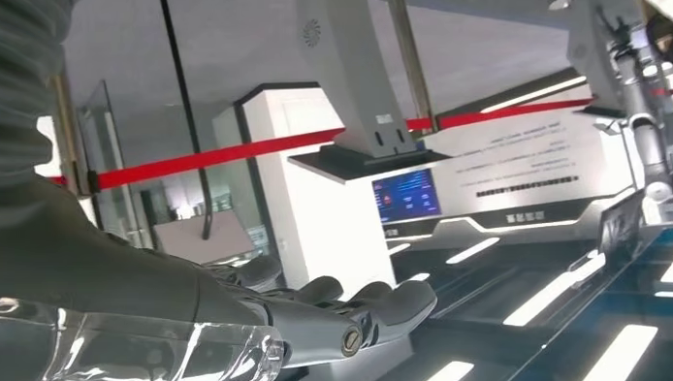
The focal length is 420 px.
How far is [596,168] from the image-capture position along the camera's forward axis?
7.224 m

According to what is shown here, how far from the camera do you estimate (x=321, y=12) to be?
1.413 metres

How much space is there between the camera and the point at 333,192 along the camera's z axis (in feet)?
13.084

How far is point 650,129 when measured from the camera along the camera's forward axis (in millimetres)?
1757

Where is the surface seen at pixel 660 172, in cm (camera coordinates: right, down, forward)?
(137.1, -7.8, 176.3)

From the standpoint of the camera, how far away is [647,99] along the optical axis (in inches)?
68.50

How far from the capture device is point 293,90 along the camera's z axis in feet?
12.196

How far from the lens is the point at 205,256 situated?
1393 mm

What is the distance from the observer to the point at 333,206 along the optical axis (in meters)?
3.963

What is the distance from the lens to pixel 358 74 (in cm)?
142.0
